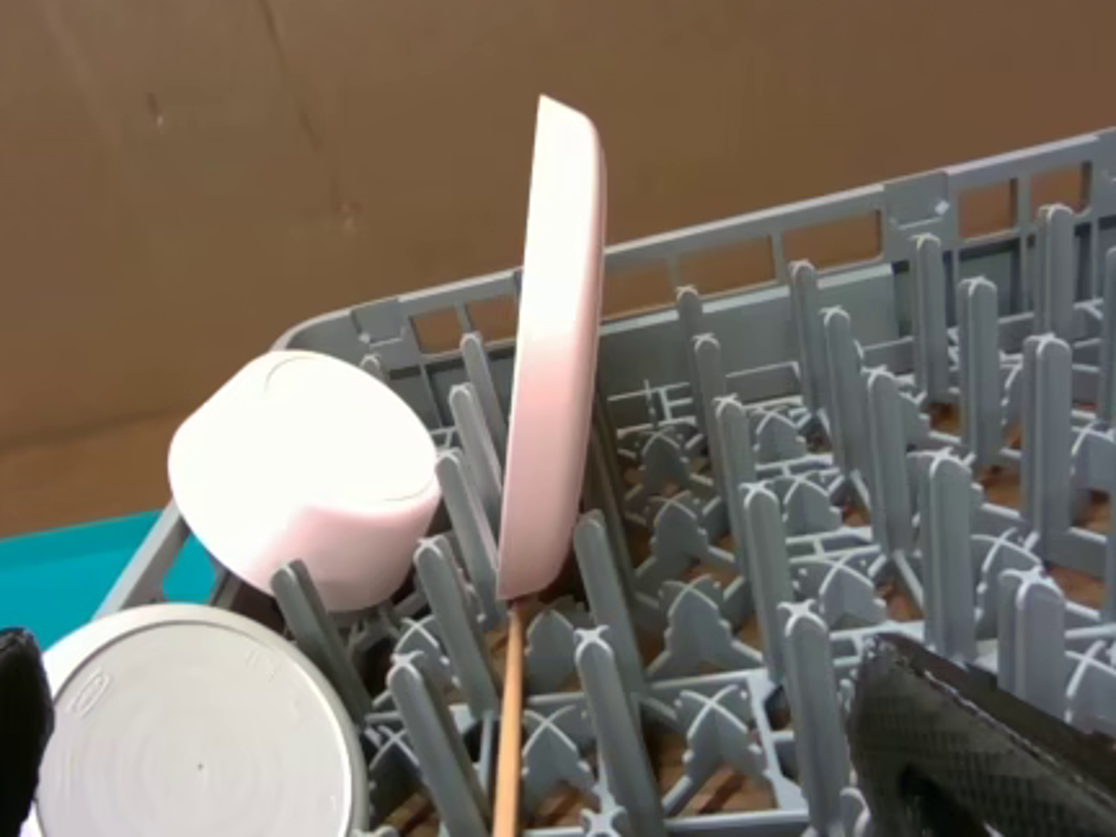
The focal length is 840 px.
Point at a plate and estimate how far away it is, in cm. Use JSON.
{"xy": [556, 347], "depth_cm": 23.4}
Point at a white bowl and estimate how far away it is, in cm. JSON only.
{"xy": [311, 476], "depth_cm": 33.1}
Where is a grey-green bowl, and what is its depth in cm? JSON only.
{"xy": [195, 734], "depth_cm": 21.8}
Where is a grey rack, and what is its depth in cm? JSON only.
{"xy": [972, 422], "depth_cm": 36.0}
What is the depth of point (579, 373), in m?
0.235
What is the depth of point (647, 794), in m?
0.243
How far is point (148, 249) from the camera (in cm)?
64.4
